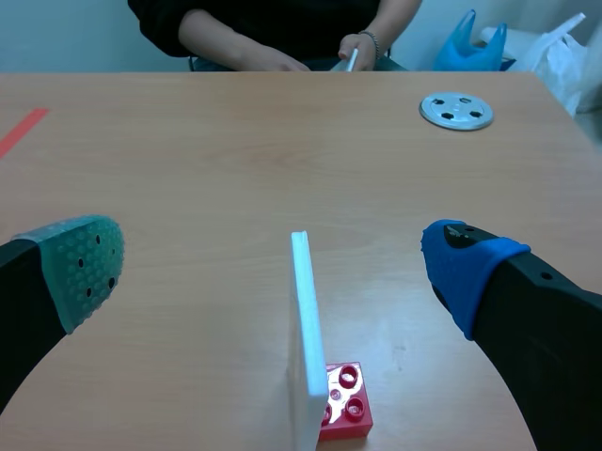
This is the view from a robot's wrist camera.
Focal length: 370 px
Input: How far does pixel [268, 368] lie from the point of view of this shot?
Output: 21.6 cm.
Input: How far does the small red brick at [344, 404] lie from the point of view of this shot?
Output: 18.2 cm.
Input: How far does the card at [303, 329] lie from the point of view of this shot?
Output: 10.9 cm.
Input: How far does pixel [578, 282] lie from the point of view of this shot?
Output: 25.3 cm.
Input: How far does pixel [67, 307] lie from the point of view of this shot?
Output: 9.2 cm.
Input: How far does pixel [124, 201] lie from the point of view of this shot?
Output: 31.7 cm.
